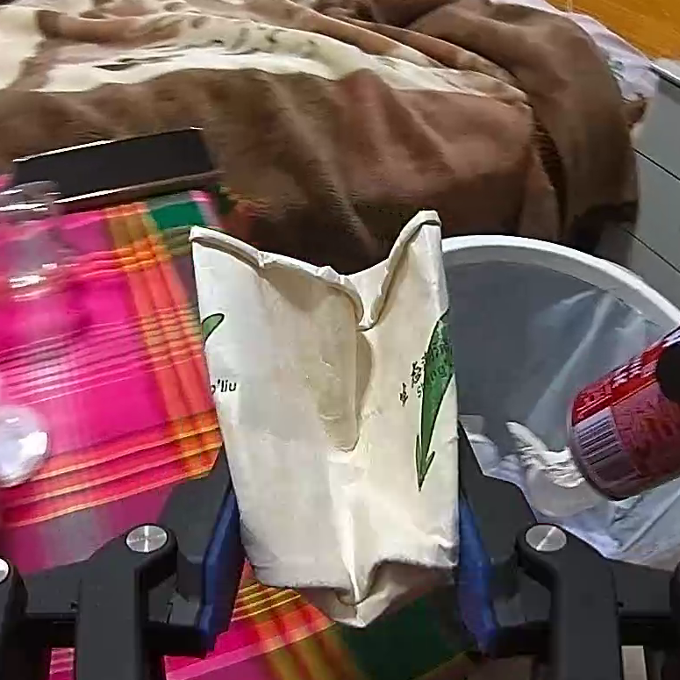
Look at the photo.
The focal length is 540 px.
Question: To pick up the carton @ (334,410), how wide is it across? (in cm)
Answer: 4.3 centimeters

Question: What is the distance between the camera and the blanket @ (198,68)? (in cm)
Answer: 59.8 centimeters

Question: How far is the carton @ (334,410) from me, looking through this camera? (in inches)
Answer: 4.0 inches

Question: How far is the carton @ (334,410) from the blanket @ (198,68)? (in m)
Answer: 0.607 meters

